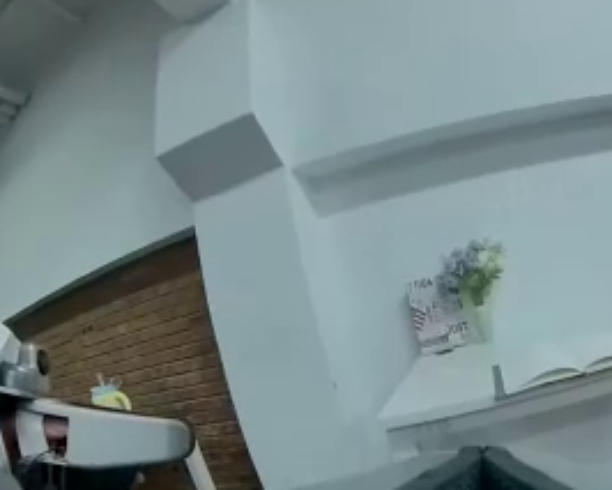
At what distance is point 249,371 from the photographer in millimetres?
1247

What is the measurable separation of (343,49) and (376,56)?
0.426ft

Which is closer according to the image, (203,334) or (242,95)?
(242,95)

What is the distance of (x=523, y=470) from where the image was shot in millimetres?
72

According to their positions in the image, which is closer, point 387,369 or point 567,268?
point 567,268

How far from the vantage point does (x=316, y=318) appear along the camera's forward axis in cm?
113.9

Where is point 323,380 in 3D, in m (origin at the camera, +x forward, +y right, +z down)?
(1.108, 0.034, 0.428)

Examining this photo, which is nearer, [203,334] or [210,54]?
[210,54]

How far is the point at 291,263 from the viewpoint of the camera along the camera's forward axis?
1195 mm

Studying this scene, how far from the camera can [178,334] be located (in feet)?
5.523

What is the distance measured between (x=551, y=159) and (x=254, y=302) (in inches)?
45.37

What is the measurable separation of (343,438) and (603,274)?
1.058 meters

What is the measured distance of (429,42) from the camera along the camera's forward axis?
1.095 metres

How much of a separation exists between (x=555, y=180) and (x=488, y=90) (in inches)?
15.60

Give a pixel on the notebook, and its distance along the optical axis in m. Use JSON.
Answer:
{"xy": [578, 369], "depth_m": 0.433}

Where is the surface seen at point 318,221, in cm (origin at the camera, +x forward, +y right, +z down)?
(134.2, 4.4, -8.4)

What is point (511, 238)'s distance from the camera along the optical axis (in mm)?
1038

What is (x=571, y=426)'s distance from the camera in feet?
2.862
